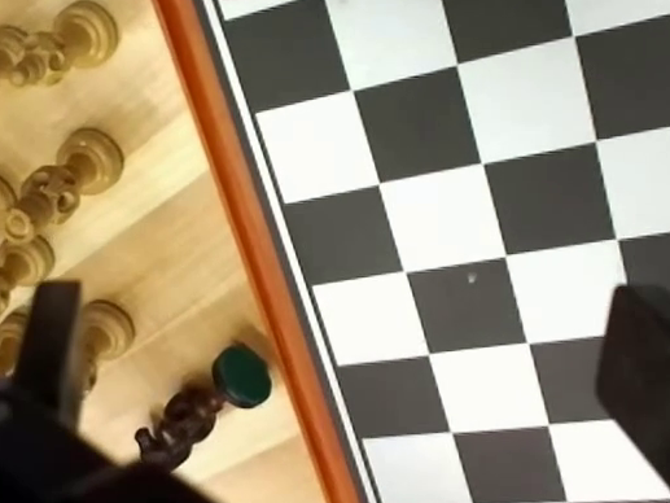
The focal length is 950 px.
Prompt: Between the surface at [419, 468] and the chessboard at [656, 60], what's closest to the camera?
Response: chessboard at [656, 60]

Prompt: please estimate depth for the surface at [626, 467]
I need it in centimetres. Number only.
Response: 41.7

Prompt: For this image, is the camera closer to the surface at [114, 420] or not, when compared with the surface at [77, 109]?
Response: no

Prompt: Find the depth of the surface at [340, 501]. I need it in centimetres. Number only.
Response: 45.8

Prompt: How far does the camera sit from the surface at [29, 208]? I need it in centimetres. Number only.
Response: 35.5

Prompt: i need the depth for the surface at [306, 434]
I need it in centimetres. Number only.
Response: 45.1

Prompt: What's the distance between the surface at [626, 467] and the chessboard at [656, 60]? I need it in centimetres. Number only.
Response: 17.0

